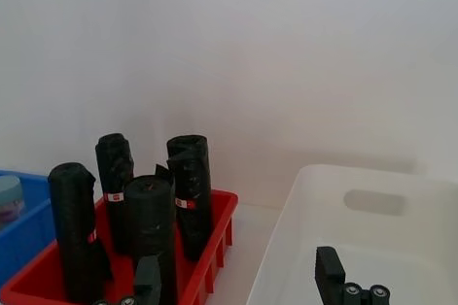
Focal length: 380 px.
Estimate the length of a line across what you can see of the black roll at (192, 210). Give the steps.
Real size ≈ 16.0 cm
Edges: (186, 135), (196, 260)
Size in the image = sqrt((196 - 186)^2 + (260 - 135)^2) = 125 px
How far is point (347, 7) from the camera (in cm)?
48.3
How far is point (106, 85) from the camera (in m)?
0.625
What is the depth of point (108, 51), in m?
0.601
